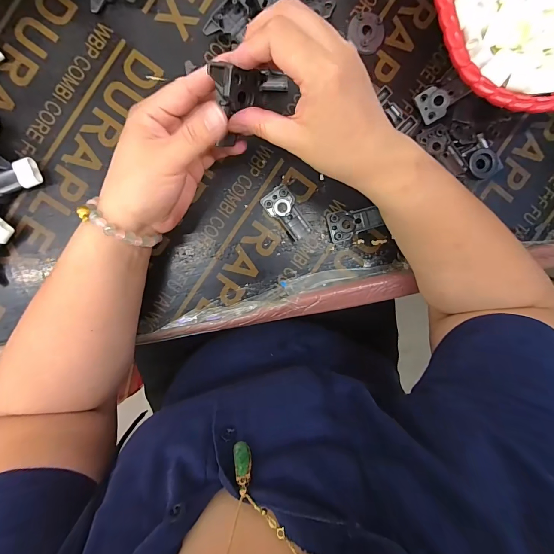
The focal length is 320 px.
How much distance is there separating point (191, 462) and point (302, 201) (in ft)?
0.876

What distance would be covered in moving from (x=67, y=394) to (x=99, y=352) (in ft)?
0.141

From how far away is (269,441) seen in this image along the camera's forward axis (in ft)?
0.789

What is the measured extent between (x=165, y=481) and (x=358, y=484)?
13.5 centimetres

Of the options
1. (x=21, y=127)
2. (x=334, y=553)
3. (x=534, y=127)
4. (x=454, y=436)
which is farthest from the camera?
(x=534, y=127)

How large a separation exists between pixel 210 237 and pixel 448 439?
0.913 feet

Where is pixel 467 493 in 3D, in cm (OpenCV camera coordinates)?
(10.9, 12.4, 18.2)

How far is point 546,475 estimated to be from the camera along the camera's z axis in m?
0.177

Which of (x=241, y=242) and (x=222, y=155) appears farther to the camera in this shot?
(x=241, y=242)

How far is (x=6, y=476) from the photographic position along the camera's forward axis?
234 mm

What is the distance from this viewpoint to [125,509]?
216 millimetres

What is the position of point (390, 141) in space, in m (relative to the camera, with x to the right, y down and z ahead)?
(0.081, -0.097, 0.229)

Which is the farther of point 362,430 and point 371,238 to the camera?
point 371,238

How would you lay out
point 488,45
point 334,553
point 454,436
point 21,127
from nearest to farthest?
point 334,553 → point 454,436 → point 488,45 → point 21,127

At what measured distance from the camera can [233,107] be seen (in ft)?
0.798

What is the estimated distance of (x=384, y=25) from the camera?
1.119 ft

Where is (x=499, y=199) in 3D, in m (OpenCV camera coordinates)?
(0.260, -0.090, 0.373)

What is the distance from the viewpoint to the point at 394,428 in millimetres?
223

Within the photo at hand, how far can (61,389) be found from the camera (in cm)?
27.4

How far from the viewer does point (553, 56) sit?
289mm

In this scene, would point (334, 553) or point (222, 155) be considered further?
point (222, 155)

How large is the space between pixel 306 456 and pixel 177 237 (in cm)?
24.7

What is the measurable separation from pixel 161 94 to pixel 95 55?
155 millimetres
